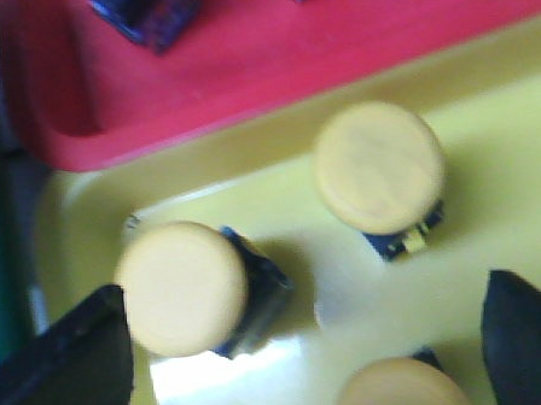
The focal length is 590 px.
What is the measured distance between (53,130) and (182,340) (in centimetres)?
11.7

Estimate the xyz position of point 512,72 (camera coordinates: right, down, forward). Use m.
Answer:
(0.098, -0.052, 0.234)

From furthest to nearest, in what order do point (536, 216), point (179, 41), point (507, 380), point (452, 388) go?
point (179, 41) > point (536, 216) > point (452, 388) > point (507, 380)

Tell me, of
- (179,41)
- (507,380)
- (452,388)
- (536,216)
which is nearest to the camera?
(507,380)

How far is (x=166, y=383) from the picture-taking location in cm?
24.9

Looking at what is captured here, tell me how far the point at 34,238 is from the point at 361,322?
0.131m

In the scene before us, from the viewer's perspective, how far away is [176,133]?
23.2 centimetres

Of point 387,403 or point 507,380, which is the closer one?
point 507,380

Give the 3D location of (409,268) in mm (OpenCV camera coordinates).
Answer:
(55, 26, 235)

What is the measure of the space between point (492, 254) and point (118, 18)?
0.177 meters

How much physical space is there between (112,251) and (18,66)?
8.6cm

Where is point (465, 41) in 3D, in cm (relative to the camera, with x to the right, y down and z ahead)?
(7.2, -6.0, 21.4)

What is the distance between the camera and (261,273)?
0.207 m

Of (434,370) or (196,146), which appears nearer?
(434,370)

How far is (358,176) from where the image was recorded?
6.62 inches

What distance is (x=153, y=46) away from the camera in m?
0.266

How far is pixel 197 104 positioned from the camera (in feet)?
0.765

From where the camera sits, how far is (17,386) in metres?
0.082

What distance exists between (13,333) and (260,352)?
3.59 inches

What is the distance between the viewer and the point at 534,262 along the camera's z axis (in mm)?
226

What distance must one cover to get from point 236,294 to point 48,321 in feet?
0.311

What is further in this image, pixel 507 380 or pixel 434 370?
pixel 434 370

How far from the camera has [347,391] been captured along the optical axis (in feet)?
0.535
